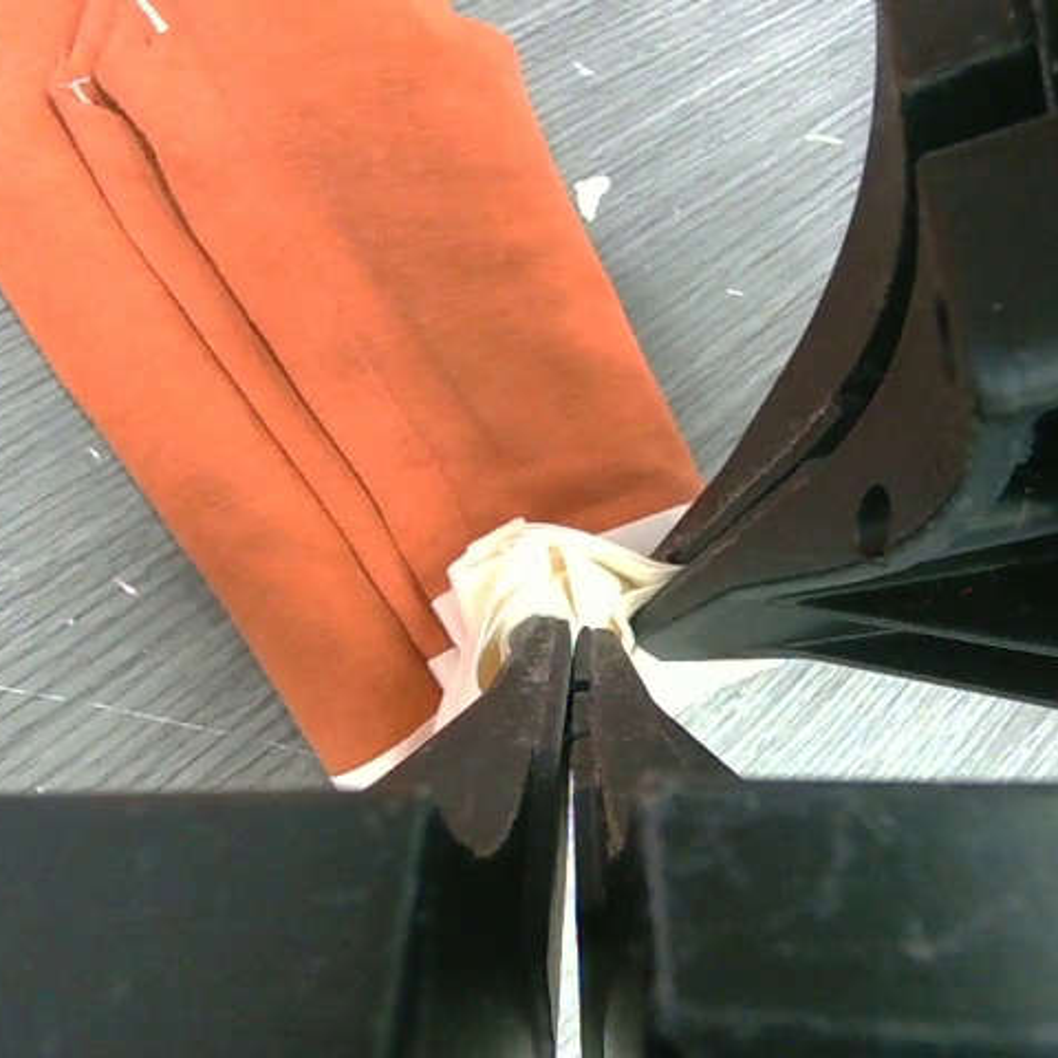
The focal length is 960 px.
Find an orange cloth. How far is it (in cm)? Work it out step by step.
Pixel: (243, 177)
Edge pixels: (73, 394), (520, 87)
Size in pixels = sqrt((520 - 73)^2 + (394 - 87)^2) = 542 px
Real size ≈ 9.4 cm
Depth = focal length * real size / size in pixels = 960 * 9.4 / 542 = 16.6 cm
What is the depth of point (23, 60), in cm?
14.6
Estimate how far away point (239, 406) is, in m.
0.156
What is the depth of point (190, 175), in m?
0.154
